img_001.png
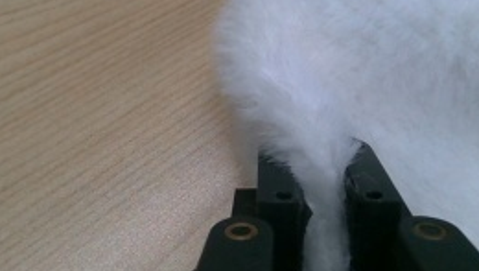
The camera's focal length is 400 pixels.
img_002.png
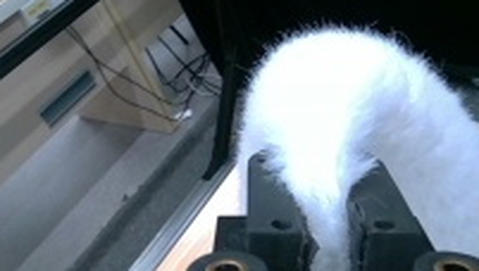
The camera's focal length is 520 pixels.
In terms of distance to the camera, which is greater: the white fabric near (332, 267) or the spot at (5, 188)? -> the spot at (5, 188)
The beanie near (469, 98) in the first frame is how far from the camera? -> approx. 10.6 centimeters
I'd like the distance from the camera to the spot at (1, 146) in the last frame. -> approx. 143.9 centimeters
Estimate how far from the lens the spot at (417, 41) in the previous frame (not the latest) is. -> approx. 10.9 centimeters
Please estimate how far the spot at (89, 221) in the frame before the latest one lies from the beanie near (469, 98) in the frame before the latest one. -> approx. 11.1 centimeters
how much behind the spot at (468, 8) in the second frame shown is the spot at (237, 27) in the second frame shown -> approx. 22.3 centimeters
